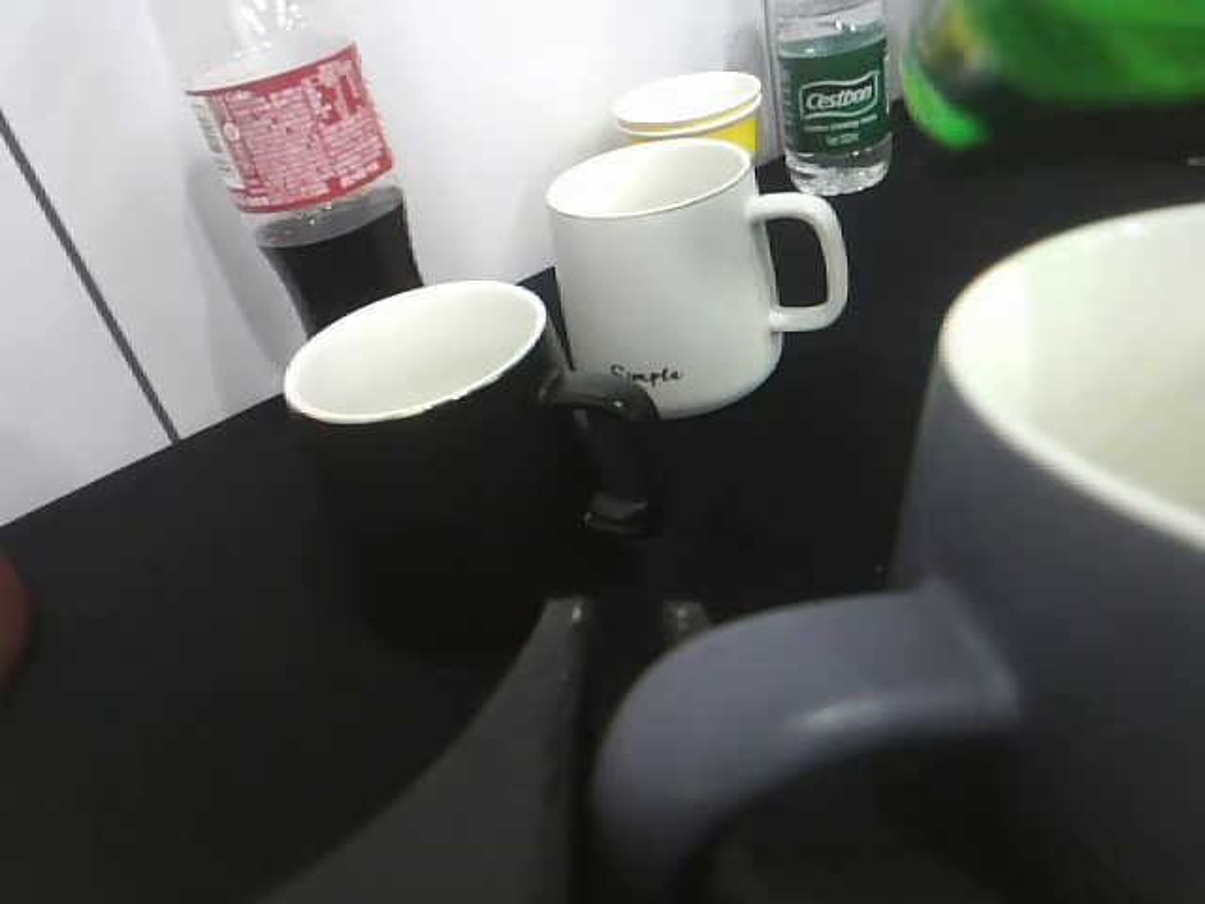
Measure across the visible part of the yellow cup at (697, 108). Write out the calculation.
Physical size ≈ 7.3 cm
Opposite edges: (619, 100), (761, 115)
Apparent size = √((761 − 619)² + (115 − 100)²) = 143 px
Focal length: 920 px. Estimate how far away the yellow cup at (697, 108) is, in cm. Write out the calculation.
Depth = focal length × physical size ÷ apparent size = 920 × 7.3 ÷ 143 = 47.0 cm
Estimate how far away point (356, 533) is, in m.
0.274
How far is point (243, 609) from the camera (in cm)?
31.5
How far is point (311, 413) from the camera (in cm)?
25.4
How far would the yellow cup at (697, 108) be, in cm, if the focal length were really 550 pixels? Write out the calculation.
Depth = focal length × physical size ÷ apparent size = 550 × 7.3 ÷ 143 = 28.1 cm
